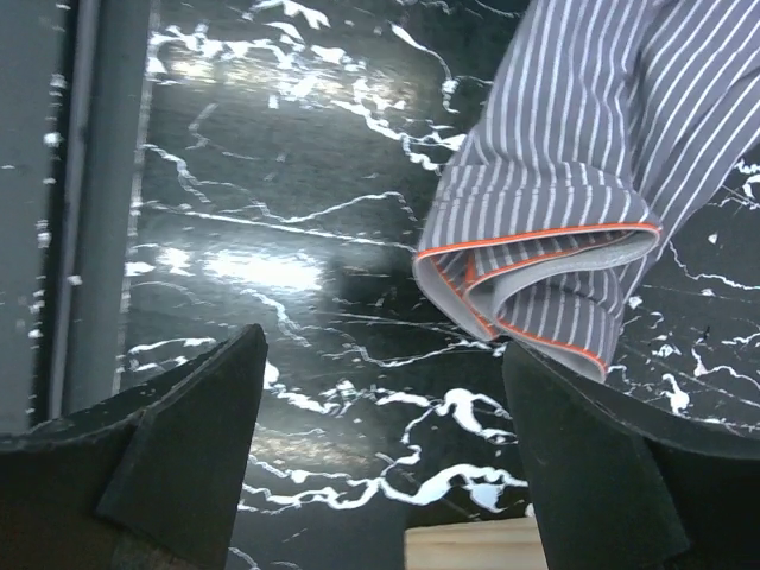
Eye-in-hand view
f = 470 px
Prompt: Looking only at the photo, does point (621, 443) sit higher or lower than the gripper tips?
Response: lower

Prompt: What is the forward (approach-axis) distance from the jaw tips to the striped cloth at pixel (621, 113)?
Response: 10.8 cm

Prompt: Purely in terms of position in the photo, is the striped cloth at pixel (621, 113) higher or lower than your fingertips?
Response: higher

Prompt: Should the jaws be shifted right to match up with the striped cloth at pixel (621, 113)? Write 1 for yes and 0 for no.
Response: 1

